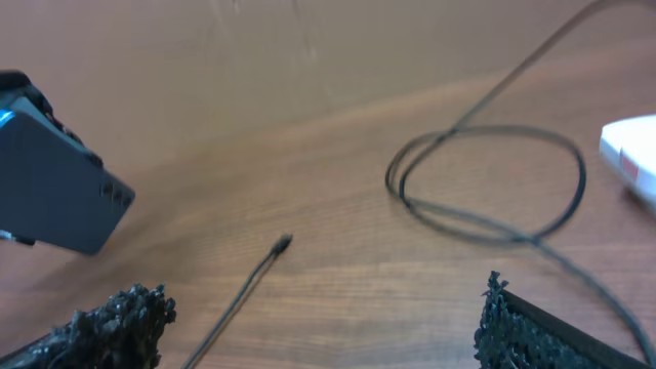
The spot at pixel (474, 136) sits 411 millimeters from the camera.
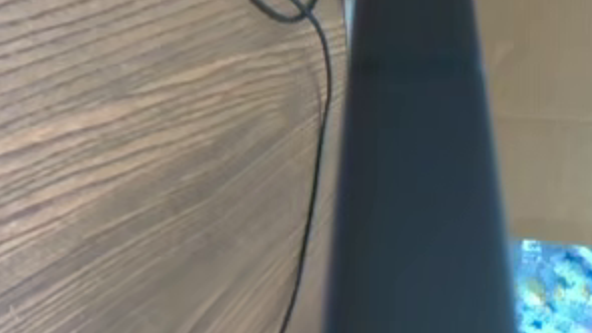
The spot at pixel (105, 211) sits 403 millimeters from the camera.
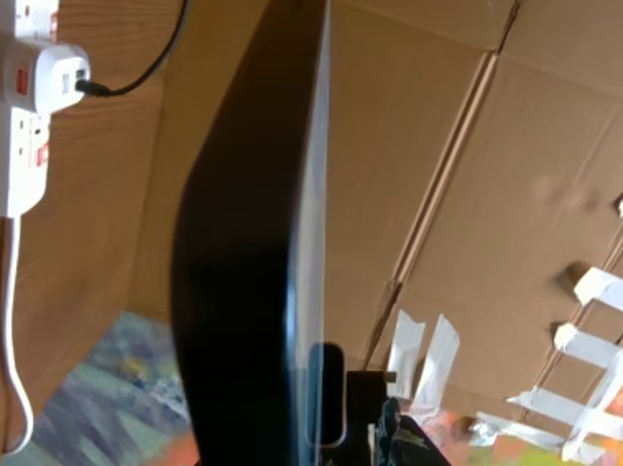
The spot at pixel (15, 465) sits 1150 millimeters from the camera.
